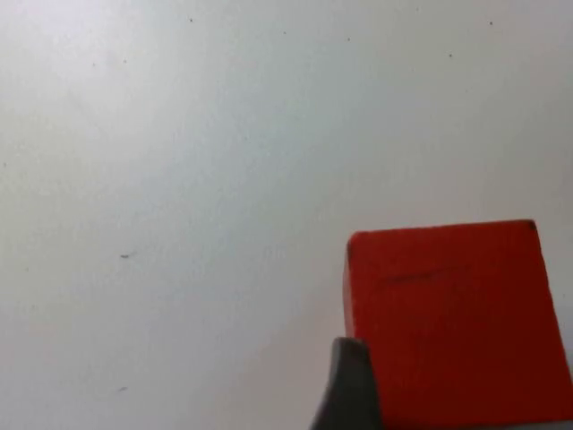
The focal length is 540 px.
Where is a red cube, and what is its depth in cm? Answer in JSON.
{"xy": [448, 313], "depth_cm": 12.8}
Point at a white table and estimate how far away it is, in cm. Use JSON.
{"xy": [179, 179], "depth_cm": 20.9}
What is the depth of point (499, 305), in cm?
12.8
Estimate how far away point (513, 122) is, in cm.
20.9
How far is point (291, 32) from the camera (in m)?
0.231
